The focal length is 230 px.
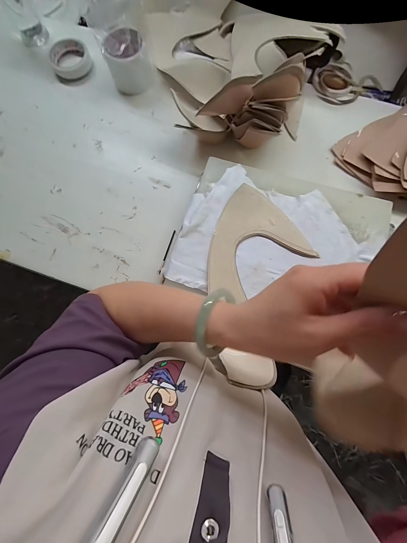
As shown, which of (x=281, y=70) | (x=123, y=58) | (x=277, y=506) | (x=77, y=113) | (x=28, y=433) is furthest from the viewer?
(x=77, y=113)

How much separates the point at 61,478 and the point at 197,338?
0.12 meters

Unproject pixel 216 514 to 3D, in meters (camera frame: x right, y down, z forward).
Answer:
(0.009, 0.157, 0.148)

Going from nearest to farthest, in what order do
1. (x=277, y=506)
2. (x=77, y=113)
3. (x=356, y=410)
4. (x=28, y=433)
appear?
(x=28, y=433), (x=277, y=506), (x=356, y=410), (x=77, y=113)

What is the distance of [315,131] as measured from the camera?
0.50 meters

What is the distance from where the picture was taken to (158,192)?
0.48 meters

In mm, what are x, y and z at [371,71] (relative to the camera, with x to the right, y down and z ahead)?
(391, -466, 533)

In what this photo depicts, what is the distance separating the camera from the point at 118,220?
1.561ft

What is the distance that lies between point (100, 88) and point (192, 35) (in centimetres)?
25.5

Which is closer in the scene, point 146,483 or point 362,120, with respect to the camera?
point 146,483

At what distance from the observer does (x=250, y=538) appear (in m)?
0.15

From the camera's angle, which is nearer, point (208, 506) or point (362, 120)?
point (208, 506)

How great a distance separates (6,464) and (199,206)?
378mm

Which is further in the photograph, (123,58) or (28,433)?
(123,58)

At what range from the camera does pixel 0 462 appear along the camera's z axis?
129 mm

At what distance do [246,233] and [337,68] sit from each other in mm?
488

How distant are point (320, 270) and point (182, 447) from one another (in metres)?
0.17

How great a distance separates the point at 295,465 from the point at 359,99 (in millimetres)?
684

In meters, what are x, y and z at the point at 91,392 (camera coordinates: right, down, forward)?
(-0.091, 0.099, 0.187)

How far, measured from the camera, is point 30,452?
0.453 ft

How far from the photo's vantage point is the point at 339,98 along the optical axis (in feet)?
1.66

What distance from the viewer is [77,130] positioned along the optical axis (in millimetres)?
521

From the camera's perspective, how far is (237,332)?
0.623 feet
